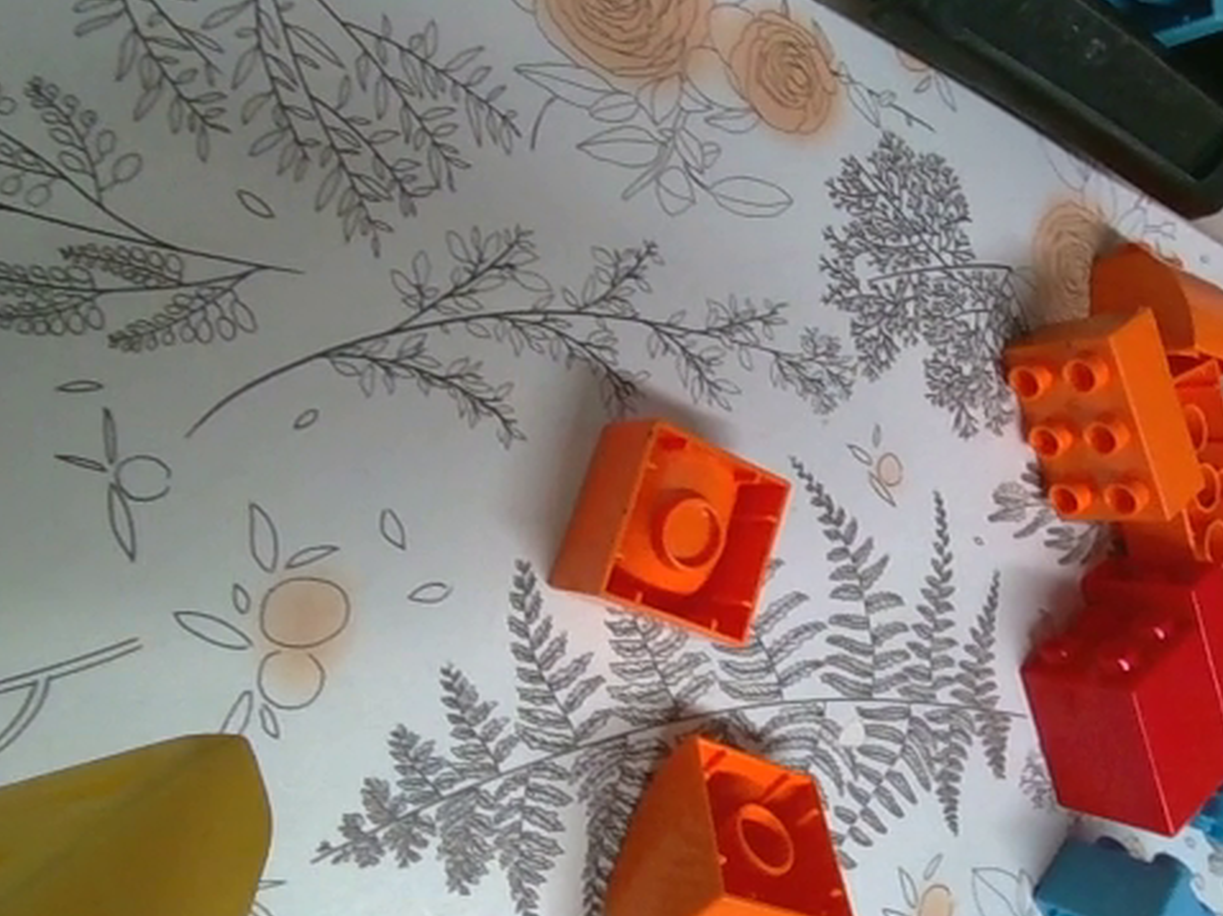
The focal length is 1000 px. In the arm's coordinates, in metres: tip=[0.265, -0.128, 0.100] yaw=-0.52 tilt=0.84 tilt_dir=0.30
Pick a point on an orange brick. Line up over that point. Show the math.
Orange brick: pixel (730, 868)
Spot straight below the gripper: (436, 674)
Gap right in the picture ≈ 0.043 m
Gap up in the picture ≈ -0.033 m
Picture right, in the arm's axes = (cos(yaw), sin(yaw)) = (cos(-0.52), sin(-0.52)) = (0.868, -0.497)
Picture up, in the arm's axes = (-sin(yaw), cos(yaw)) = (0.497, 0.868)
Move = gap right * picture right + gap up * picture up = 0.043 * (0.868, -0.497) + (-0.033) * (0.497, 0.868) = (0.021, -0.050) m
Target = tip + move = (0.265, -0.128) + (0.021, -0.050) = (0.286, -0.178) m
Distance to move = sqrt(0.021^2 + (-0.050)^2) = 0.054 m
Lined up to begin with (within 0.02 m)? 0.054 >= 0.02, so no
